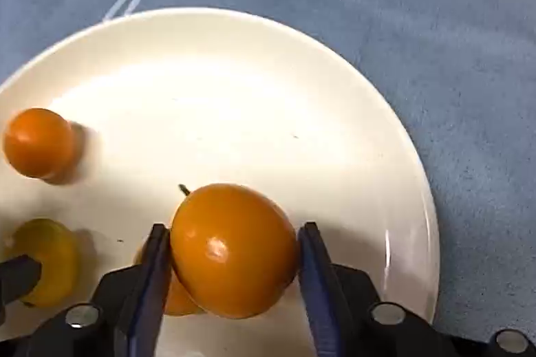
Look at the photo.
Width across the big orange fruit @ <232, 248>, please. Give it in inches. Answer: It measures about 1.4 in.
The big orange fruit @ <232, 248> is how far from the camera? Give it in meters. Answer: I'd say 0.103 m.
